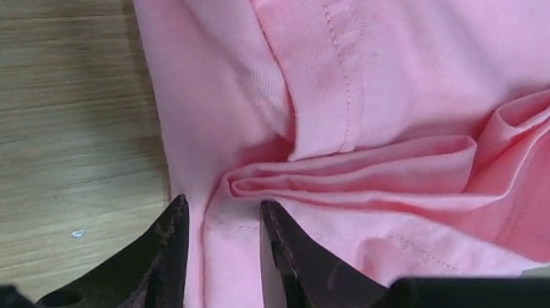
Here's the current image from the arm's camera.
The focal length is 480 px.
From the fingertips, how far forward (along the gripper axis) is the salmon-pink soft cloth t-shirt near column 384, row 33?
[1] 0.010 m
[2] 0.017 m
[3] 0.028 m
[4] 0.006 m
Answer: 3
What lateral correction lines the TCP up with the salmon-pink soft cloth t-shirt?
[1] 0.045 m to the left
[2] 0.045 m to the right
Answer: 2
